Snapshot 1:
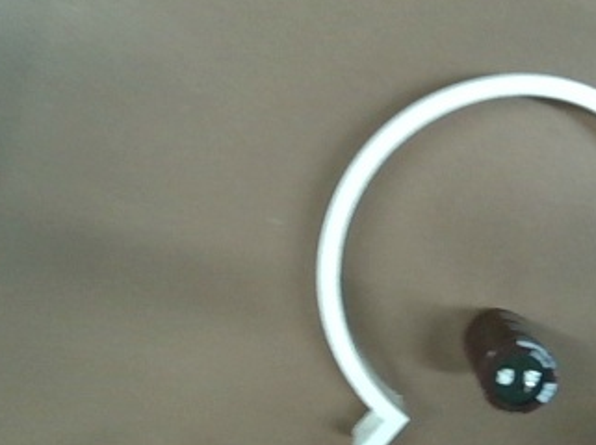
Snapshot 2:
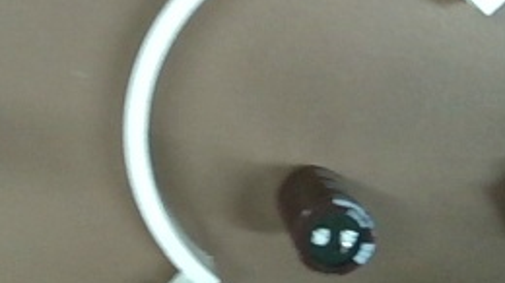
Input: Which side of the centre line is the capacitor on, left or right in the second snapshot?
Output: right
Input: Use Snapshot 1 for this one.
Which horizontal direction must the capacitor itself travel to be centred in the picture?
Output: left
